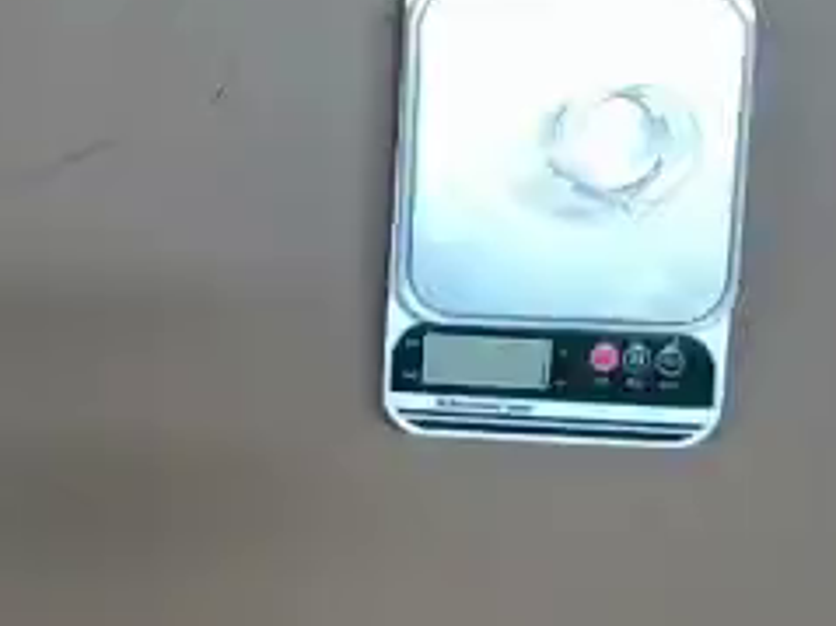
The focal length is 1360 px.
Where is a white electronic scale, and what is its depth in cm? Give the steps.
Location: (498, 204)
Opposite edges: (393, 194), (742, 213)
Span in the image = sqrt((742 - 393)**2 + (213 - 194)**2) = 350 px
Actual span ~ 14.6 cm
Distance from the camera = focal length * actual span / span in the image = 1360 * 14.6 / 350 = 56.7 cm
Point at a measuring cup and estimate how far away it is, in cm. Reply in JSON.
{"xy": [624, 145], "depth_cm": 56.4}
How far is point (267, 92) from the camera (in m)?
0.59
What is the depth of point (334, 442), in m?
0.61
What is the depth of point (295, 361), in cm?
60.6
